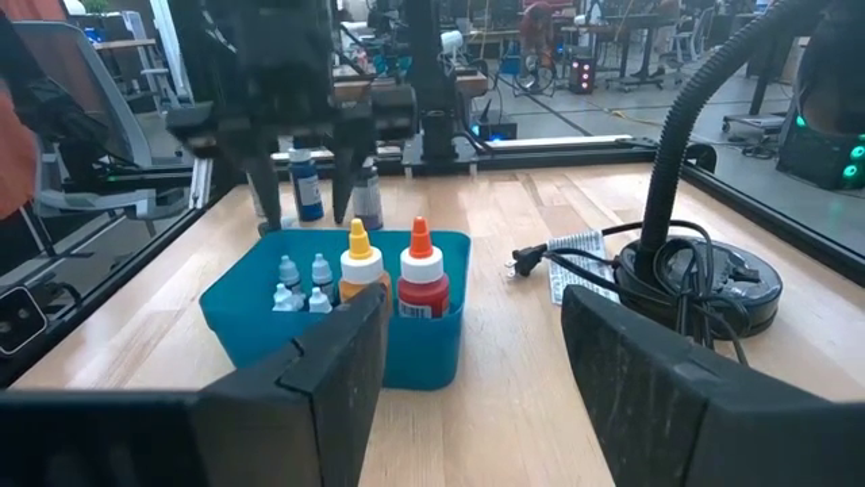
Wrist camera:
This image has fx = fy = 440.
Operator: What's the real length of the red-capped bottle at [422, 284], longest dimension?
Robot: 6 cm
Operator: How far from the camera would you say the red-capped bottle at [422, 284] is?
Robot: 27 cm
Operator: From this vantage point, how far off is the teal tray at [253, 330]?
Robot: 29 cm
